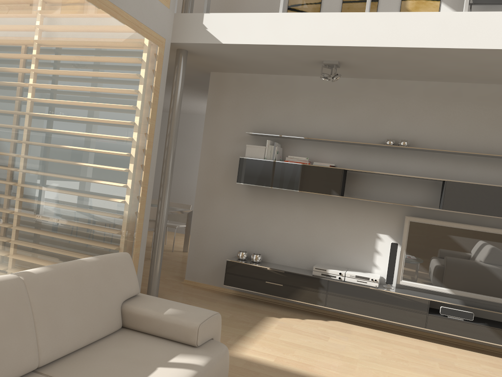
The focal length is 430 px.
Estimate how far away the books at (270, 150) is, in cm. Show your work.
Edges: (271, 140), (268, 159)
Real size ~ 22.7 cm
Size in the image = sqrt((271 - 268)**2 + (159 - 140)**2) = 19 px
Distance from the camera = focal length * real size / size in the image = 430 * 22.7 / 19 = 513.7 cm
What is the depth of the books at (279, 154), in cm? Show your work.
Edges: (279, 147), (279, 161)
Real size ~ 16.4 cm
Size in the image = 161 - 147 = 14 px
Distance from the camera = focal length * real size / size in the image = 430 * 16.4 / 14 = 503.7 cm
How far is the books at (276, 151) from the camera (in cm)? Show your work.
Edges: (278, 143), (276, 160)
Real size ~ 20.1 cm
Size in the image = sqrt((278 - 276)**2 + (160 - 143)**2) = 17 px
Distance from the camera = focal length * real size / size in the image = 430 * 20.1 / 17 = 508.4 cm
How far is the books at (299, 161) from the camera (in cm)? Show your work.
Edges: (285, 160), (310, 163)
Real size ~ 29.4 cm
Size in the image = sqrt((310 - 285)**2 + (163 - 160)**2) = 25 px
Distance from the camera = focal length * real size / size in the image = 430 * 29.4 / 25 = 505.7 cm
